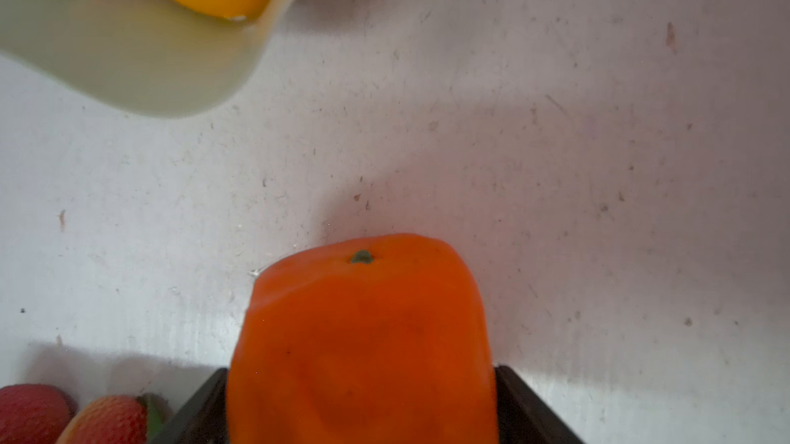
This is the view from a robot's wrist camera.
[request] In this image, how far are the gripper's fingertips from the red-yellow fruit @ x=8, y=432? Reply in plain English.
[reply] Straight-line range from the fingertips to the red-yellow fruit @ x=8, y=432: 0.153 m.
